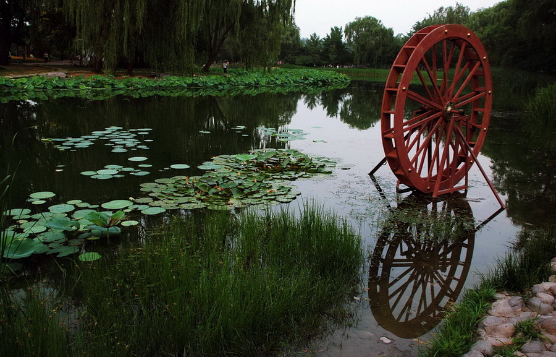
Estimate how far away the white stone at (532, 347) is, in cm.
252.1
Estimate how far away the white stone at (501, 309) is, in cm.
300.0
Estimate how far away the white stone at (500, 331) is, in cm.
275.2
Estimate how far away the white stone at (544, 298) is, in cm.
299.4
